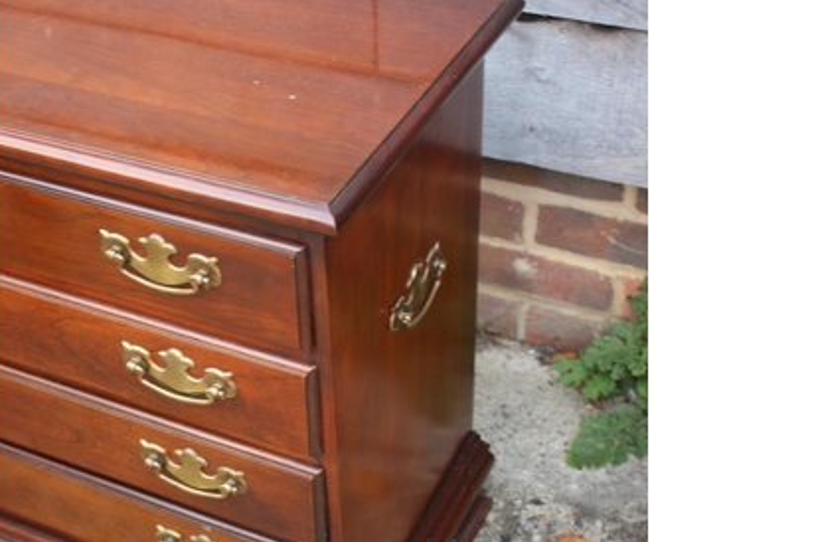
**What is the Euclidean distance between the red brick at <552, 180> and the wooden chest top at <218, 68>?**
about 0.7 m

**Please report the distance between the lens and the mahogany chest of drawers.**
about 1.7 m

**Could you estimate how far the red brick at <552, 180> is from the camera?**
about 2.3 m

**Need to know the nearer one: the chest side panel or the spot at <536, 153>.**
the chest side panel

